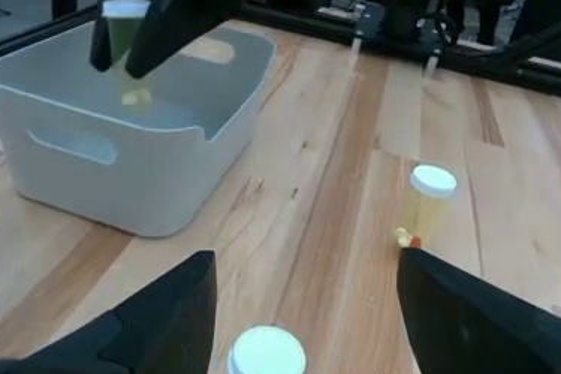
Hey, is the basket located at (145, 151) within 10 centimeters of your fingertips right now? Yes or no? No.
